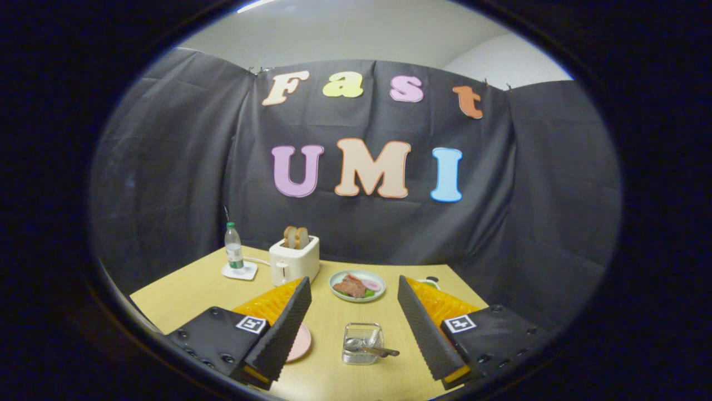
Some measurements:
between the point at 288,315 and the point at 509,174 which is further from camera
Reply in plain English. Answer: The point at 509,174 lies farther out.
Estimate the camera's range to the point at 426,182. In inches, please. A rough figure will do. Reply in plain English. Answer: It's 33 in away.
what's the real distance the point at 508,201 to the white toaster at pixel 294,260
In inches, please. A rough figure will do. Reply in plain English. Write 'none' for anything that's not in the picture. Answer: approx 42 in
